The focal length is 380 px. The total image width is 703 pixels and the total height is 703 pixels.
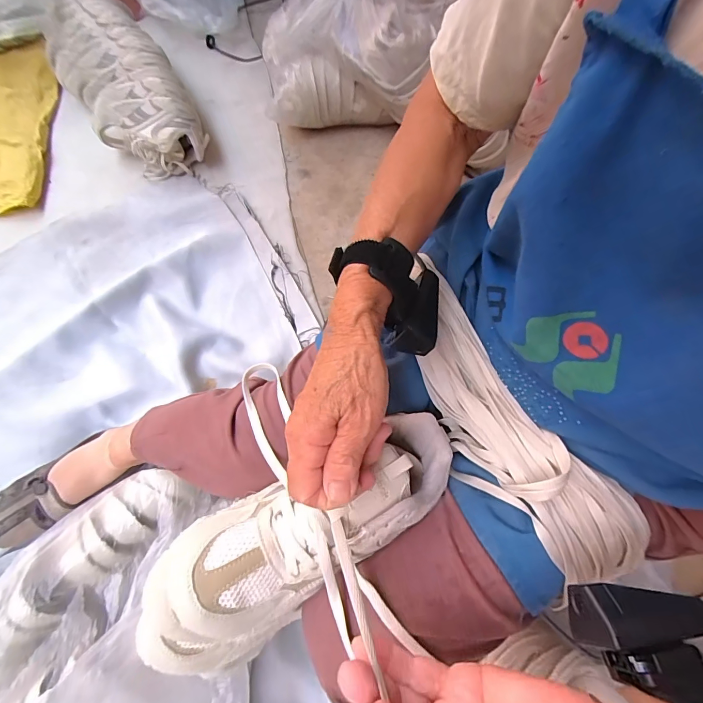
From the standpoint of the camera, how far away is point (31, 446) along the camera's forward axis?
0.61 m

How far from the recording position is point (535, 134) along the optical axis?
0.878 ft

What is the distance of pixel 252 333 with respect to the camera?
2.431 ft

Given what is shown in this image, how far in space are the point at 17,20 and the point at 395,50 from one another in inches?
32.76

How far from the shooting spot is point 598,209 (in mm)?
204

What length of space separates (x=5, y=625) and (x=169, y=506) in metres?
0.19

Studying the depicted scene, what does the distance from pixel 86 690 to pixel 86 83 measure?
111.1 centimetres

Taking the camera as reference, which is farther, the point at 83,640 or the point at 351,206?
the point at 351,206

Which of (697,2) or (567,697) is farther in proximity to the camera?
(567,697)

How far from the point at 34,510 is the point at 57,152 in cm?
77.3

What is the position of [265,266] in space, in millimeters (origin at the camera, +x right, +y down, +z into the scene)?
(-178, -176, 777)

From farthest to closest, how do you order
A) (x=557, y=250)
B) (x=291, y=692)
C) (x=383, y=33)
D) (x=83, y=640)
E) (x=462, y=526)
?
1. (x=383, y=33)
2. (x=291, y=692)
3. (x=83, y=640)
4. (x=462, y=526)
5. (x=557, y=250)

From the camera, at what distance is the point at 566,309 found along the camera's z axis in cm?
24.7

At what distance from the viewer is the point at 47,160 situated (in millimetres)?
845

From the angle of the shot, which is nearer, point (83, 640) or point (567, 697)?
point (567, 697)

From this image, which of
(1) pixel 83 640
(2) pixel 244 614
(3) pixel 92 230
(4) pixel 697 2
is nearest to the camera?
(4) pixel 697 2

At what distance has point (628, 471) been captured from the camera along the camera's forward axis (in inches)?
11.57

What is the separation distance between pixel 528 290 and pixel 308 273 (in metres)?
0.59

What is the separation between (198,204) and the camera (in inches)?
32.06

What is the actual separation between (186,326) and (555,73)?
662mm

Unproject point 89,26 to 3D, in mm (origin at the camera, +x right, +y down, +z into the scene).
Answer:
(-593, -735, 832)

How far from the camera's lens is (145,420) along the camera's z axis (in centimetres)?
49.4

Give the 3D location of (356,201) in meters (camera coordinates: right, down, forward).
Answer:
(0.012, -0.345, 0.871)
